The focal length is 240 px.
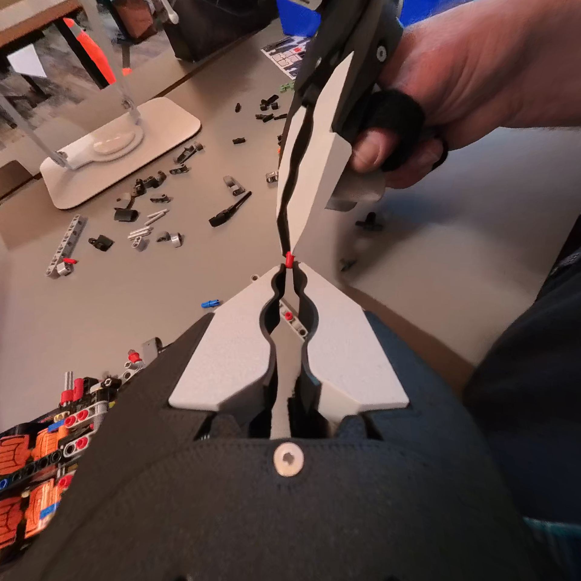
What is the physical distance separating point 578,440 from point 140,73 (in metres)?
0.762

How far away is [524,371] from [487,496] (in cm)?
11.1

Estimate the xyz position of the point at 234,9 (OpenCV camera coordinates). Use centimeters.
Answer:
(-10.5, -53.0, 46.0)

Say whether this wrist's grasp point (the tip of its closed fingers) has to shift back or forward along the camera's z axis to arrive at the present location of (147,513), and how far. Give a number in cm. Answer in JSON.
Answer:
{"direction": "back", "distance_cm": 10.9}

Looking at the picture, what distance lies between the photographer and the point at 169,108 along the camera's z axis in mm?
393

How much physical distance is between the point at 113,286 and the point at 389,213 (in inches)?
10.89

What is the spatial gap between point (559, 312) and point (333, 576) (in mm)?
162

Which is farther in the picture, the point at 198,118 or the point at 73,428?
the point at 198,118

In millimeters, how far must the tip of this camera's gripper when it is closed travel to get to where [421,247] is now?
124

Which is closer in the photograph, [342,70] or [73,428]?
[342,70]

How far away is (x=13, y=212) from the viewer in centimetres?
33.5

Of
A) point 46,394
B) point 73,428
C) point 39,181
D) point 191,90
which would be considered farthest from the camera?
point 191,90

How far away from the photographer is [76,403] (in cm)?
15.6

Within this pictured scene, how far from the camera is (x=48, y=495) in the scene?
144 mm

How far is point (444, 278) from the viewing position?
0.189 metres

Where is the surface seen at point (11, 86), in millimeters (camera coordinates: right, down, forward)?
(-3335, -2439, 2909)

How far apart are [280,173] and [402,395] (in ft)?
0.491

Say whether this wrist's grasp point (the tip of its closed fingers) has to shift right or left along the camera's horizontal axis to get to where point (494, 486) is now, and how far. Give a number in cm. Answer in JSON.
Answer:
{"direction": "right", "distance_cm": 4.0}

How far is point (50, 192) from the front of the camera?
0.335 m

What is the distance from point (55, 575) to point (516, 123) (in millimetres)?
275

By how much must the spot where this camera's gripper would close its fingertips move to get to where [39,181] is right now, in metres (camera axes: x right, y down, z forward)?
(-0.373, -0.147, 0.211)

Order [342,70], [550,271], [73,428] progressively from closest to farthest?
[342,70] → [73,428] → [550,271]

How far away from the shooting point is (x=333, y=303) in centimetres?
10.0

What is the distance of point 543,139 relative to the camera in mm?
235

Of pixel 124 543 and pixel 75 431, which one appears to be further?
pixel 75 431

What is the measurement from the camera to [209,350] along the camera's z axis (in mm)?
79

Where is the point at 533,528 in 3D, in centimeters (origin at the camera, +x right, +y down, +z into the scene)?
(9.0, 8.8, 9.0)
